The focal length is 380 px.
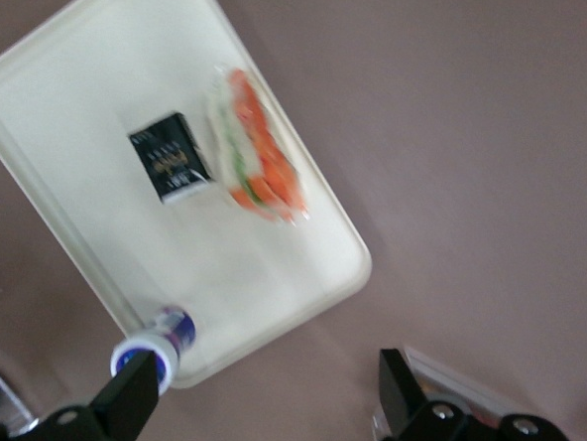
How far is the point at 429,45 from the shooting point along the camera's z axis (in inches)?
14.44

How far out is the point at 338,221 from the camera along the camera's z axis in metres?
0.390

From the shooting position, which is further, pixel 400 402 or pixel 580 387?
pixel 580 387

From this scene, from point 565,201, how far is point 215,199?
14.01 inches

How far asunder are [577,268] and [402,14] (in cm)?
31.4

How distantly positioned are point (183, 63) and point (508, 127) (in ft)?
1.069

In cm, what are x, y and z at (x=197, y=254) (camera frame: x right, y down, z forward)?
(-10.0, 3.6, 40.0)

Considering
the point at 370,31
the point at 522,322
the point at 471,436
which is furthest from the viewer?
the point at 522,322

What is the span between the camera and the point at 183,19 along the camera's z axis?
0.368 m

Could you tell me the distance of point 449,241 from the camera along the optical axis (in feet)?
1.286

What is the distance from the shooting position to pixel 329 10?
36.5 centimetres

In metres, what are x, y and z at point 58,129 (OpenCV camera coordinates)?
(-0.238, -0.092, 0.385)

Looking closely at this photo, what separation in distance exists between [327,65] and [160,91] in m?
0.167

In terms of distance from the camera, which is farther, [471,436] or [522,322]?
[522,322]

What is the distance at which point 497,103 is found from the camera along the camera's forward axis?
372 mm

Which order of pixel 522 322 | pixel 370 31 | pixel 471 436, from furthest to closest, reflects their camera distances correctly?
1. pixel 522 322
2. pixel 370 31
3. pixel 471 436

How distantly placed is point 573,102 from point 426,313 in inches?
10.00

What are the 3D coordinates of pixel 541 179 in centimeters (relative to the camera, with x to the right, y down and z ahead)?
(25.0, -4.1, 38.0)

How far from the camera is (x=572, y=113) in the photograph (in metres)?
0.371

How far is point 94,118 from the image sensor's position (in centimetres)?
38.3

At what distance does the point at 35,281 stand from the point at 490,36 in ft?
1.735

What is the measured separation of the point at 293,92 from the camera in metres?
0.377

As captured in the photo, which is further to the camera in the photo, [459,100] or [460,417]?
[459,100]
